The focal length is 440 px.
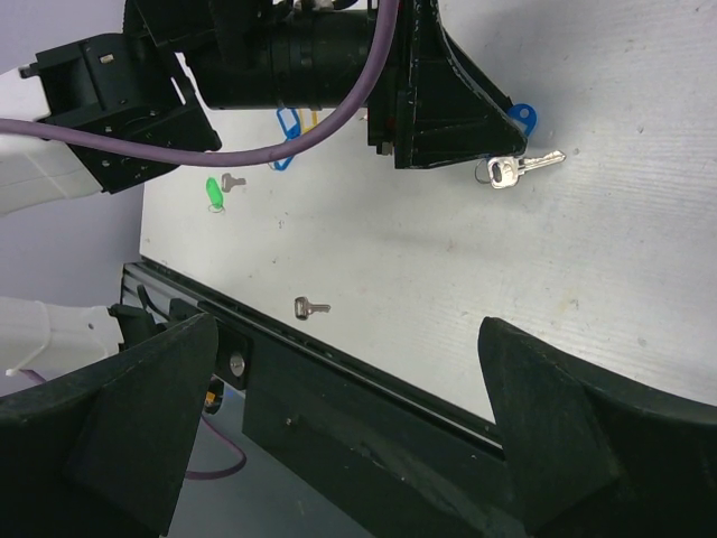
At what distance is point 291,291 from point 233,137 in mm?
219

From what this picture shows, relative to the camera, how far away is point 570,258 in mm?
297

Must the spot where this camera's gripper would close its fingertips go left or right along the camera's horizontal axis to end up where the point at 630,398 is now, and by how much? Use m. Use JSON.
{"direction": "right", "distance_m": 0.051}

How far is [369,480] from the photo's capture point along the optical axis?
42.1cm

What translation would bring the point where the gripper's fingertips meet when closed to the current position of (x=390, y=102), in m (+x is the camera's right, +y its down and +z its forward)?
(0.022, -0.112, 0.101)

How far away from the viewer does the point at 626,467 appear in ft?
0.23

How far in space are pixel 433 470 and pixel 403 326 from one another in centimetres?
12.4

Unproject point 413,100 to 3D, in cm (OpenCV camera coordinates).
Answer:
(3.1, -9.0, 23.8)

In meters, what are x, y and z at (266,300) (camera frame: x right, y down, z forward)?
(-0.107, 0.040, 0.523)

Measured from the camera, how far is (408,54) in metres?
0.22

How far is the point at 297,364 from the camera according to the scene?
487 millimetres

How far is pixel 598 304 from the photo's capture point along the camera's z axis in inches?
11.29

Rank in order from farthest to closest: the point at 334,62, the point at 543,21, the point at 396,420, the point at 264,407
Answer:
the point at 264,407 > the point at 396,420 > the point at 543,21 > the point at 334,62

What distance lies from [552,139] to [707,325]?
0.15 meters

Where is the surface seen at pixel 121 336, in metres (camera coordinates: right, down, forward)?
(-0.254, 0.075, 0.474)

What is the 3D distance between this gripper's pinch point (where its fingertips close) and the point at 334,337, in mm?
304

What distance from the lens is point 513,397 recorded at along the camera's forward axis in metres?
0.12

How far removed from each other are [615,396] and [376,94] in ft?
0.69

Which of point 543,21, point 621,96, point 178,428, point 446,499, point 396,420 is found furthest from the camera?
point 396,420

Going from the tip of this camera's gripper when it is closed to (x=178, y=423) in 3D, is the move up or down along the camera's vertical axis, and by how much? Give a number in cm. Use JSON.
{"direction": "down", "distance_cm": 2.2}

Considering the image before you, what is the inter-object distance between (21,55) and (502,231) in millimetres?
696

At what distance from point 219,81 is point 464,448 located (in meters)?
0.32

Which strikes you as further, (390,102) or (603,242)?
(603,242)

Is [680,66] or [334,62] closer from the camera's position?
[334,62]

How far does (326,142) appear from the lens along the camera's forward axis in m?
0.45

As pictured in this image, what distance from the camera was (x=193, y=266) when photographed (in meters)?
0.63

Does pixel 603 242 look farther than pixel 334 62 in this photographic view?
Yes
